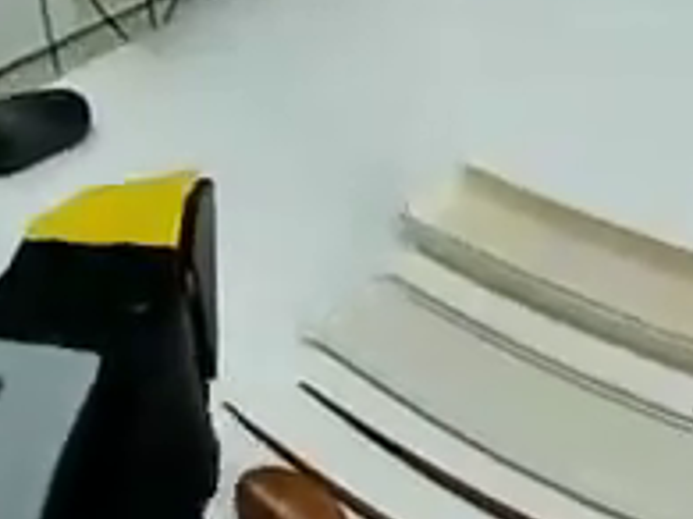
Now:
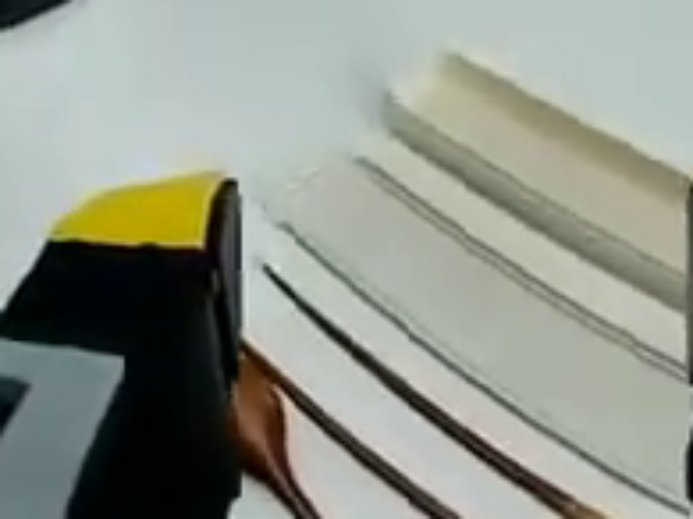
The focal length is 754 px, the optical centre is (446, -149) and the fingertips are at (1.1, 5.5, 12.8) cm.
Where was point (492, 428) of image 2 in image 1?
[548, 511]
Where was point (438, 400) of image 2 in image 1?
[493, 492]
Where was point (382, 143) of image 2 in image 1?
[408, 260]
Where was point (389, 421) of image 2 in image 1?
[448, 517]
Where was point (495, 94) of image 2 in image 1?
[515, 202]
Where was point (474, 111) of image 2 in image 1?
[496, 220]
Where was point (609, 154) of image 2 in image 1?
[631, 246]
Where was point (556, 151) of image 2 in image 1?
[579, 249]
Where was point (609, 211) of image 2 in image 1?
[636, 298]
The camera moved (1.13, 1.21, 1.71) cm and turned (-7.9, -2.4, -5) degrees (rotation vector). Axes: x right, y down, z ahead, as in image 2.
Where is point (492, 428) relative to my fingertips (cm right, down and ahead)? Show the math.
Match in image 1: (548, 511)
Lens distortion: too large to triangulate
Depth: about 22.6 cm
Right of the camera: about 1.7 cm
Down from the camera: about 22.1 cm
Offset = (right, down, depth) - fingertips = (1.7, 22.1, 22.6) - (1.1, 5.5, 12.8) = (0.6, 16.6, 9.8) cm
Would closing now pinch that exact spot? no
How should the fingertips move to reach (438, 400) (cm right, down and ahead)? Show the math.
Match in image 1: (493, 492)
Lens distortion: too large to triangulate
Depth: about 23.8 cm
Right of the camera: about -0.3 cm
Down from the camera: about 21.5 cm
Offset = (right, down, depth) - fingertips = (-0.3, 21.5, 23.8) - (1.1, 5.5, 12.8) = (-1.4, 16.0, 11.0) cm
Would closing now pinch that exact spot? no
